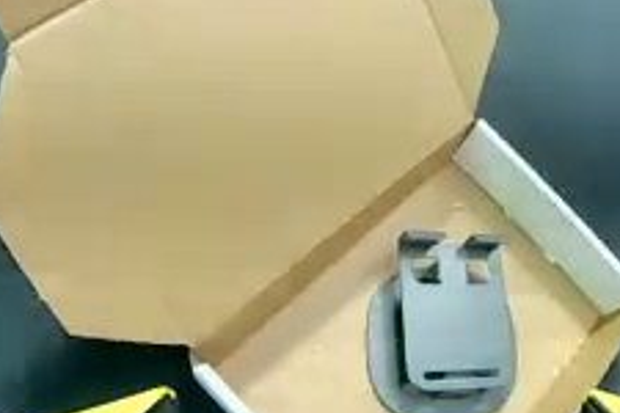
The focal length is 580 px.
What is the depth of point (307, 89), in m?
0.245
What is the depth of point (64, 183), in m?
0.181
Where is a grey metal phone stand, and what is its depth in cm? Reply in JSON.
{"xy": [442, 351], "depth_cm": 27.1}
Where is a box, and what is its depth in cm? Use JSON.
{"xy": [252, 39], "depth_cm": 22.8}
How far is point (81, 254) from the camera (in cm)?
18.5
